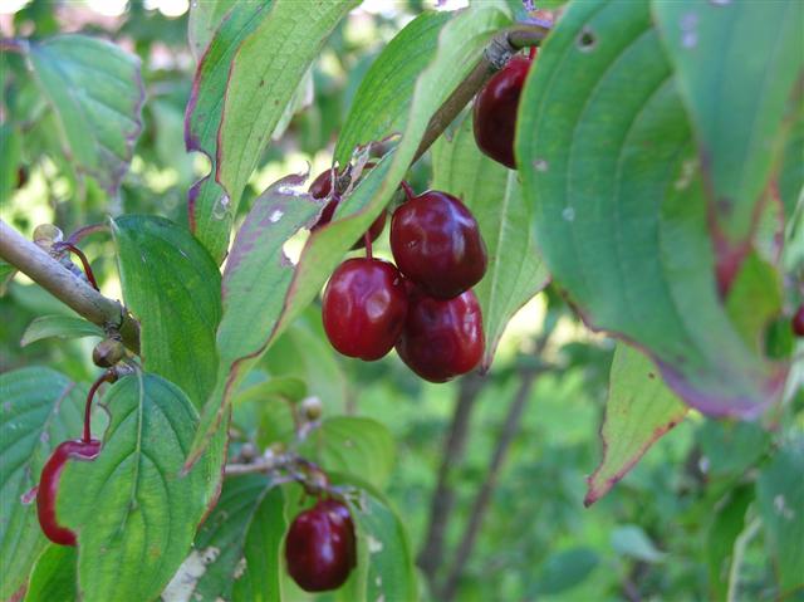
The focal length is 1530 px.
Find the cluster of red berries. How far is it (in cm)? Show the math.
Position in the image: (411, 287)
Opposite edges: (403, 184), (423, 377)
Span in pixels = √((423 − 403)² + (377 − 184)²) = 194 px
Physical span ≈ 3.1 cm
Depth = focal length × physical span ÷ span in pixels = 1530 × 3.1 ÷ 194 = 24.4 cm
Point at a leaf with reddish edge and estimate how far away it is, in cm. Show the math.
Position in the image: (254, 290)
Opposite edges: (191, 461), (294, 175)
Span in pixels = √((294 − 191)² + (461 − 175)²) = 304 px
Physical span ≈ 4.2 cm
Depth = focal length × physical span ÷ span in pixels = 1530 × 4.2 ÷ 304 = 21.1 cm
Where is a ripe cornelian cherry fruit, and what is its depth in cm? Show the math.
Position in the image: (500, 111)
Opposite edges: (491, 157), (514, 57)
Span in pixels = √((514 − 491)² + (157 − 57)²) = 103 px
Physical span ≈ 1.6 cm
Depth = focal length × physical span ÷ span in pixels = 1530 × 1.6 ÷ 103 = 23.8 cm
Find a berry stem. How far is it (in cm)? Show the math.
Position in the image: (89, 396)
Opposite edges: (83, 440), (107, 370)
Span in pixels = √((107 − 83)² + (440 − 370)²) = 74 px
Physical span ≈ 1.3 cm
Depth = focal length × physical span ÷ span in pixels = 1530 × 1.3 ÷ 74 = 26.9 cm
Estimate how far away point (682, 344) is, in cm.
18.4
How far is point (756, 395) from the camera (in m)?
0.178
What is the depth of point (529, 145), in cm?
19.7
